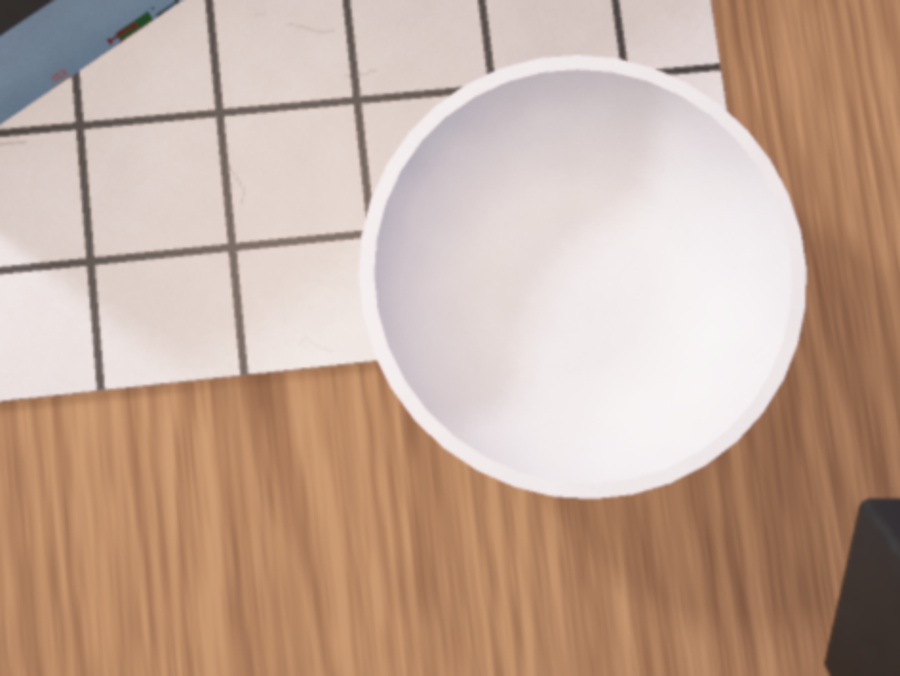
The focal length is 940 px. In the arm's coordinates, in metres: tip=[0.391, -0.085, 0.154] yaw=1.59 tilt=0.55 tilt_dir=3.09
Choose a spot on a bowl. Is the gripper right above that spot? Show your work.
Bowl: at (583, 277)
Where the gripper would land: (414, 536)
Gap right in the picture: about 0.038 m
Gap up in the picture: about 0.059 m
Picture right, in the arm's axes = (cos(yaw), sin(yaw)) = (cos(1.59), sin(1.59)) = (-0.019, 1.000)
Picture up, in the arm's axes = (-sin(yaw), cos(yaw)) = (-1.000, -0.019)
Move = gap right * picture right + gap up * picture up = 0.038 * (-0.019, 1.000) + 0.059 * (-1.000, -0.019) = (-0.060, 0.037) m
Target = tip + move = (0.391, -0.085) + (-0.060, 0.037) = (0.331, -0.048) m
Length of the move = sqrt((-0.060)^2 + 0.037^2) = 0.070 m
Lined up (within 0.02 m)? 0.070 >= 0.02, so no
